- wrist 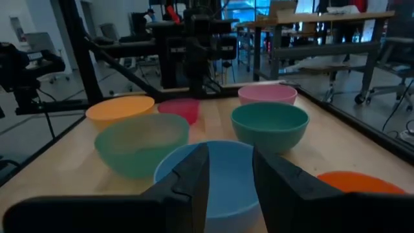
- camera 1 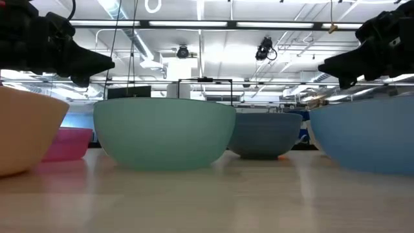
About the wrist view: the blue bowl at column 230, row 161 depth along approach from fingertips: 7.2 inches.
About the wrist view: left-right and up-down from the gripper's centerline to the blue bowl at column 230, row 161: Right: 0.9 inches / down: 4.8 inches.
